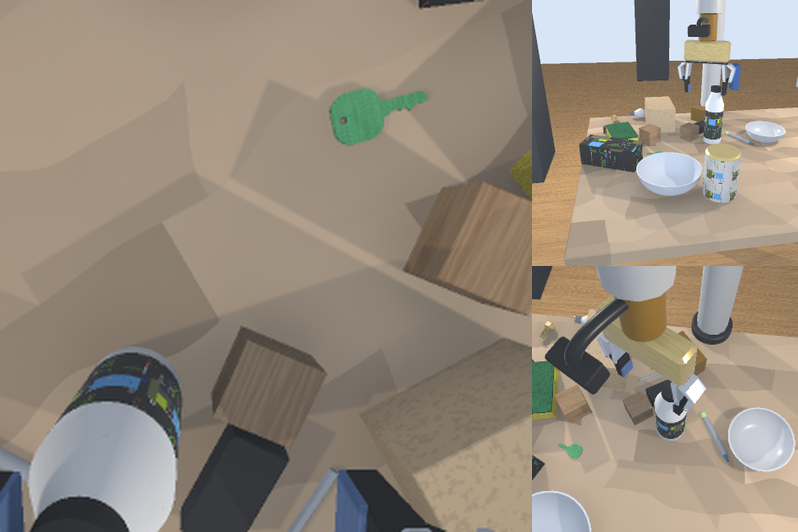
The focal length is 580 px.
When you look at this photo, can you tell me which of the two, the block at (232, 488) or the bottle at (102, 484), is positioned farther away from the camera that took it?
the block
Distance of point (348, 109) from the lens?
0.311 metres
Distance of the cube at (266, 386) relative to point (279, 234)?
0.083 metres
Compare the depth of point (499, 408) and point (113, 310); which is closer to the camera?
point (499, 408)
Which is nearest the camera out of point (279, 234) and point (129, 460)?
point (129, 460)
What's the distance to the cube at (266, 386) from the camera position?
0.277 metres
Tell me if point (108, 193) is beyond 0.1 metres from the camera.
yep
How far is the block at (232, 488) located from point (499, 408)?
0.131 metres
